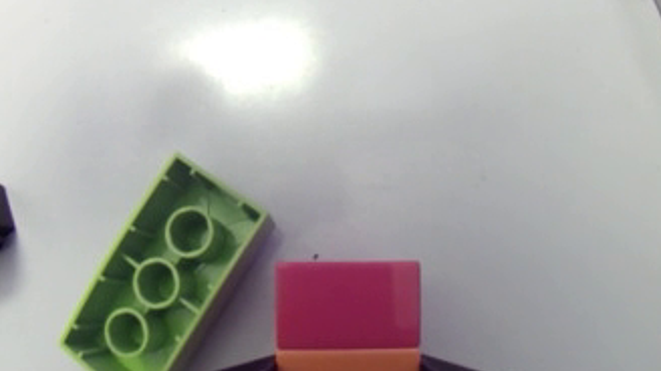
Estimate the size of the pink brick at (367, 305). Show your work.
Actual size ≈ 3.4 cm
Edges: (277, 305), (418, 305)
Apparent size = 418 − 277 = 141 px
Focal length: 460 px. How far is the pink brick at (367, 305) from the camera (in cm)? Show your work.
Distance from the camera = focal length × actual size / apparent size = 460 × 3.4 / 141 = 11.1 cm
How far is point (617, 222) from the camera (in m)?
0.14
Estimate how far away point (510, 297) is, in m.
0.14
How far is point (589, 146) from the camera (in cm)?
14.4
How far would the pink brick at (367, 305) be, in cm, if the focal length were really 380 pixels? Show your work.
Distance from the camera = focal length × actual size / apparent size = 380 × 3.4 / 141 = 9.2 cm
